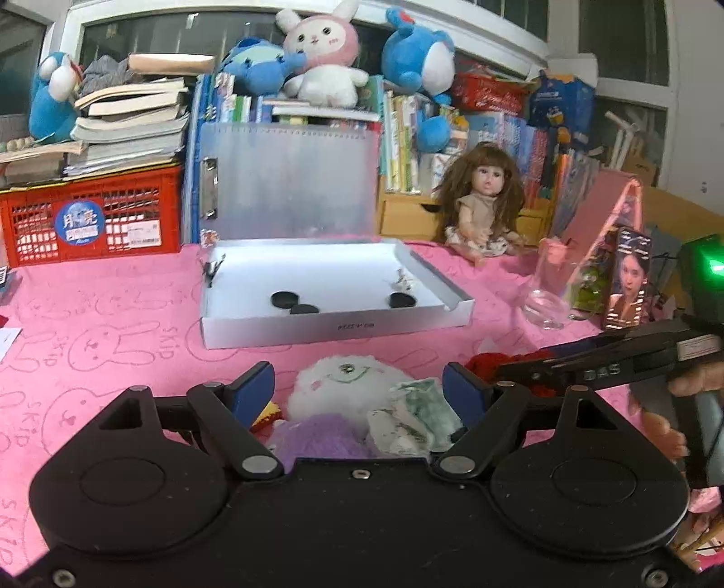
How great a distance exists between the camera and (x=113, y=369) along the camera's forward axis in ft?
0.796

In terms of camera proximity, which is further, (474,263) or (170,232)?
(474,263)

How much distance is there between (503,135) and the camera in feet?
2.341

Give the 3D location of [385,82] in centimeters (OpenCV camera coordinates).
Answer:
(5.2, -42.3, 61.2)

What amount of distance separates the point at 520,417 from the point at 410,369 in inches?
9.38

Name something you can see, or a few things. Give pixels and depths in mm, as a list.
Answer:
- crumpled green-white cloth [416,416]: 160 mm
- white fluffy toy [344,385]: 226 mm
- red crate [91,217]: 424 mm

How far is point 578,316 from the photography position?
46.1 cm

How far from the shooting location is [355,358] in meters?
0.255

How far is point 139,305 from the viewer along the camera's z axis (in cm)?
34.4

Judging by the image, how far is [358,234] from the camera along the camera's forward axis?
635 millimetres

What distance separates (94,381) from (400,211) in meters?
0.597

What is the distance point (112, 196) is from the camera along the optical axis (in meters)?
0.429

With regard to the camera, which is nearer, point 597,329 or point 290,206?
point 597,329

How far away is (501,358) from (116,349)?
0.363m

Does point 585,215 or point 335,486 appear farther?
point 585,215

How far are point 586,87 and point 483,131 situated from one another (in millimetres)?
403

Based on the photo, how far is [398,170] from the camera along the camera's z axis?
2.312 feet

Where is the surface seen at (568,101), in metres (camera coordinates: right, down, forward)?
(0.567, -0.499, 0.690)
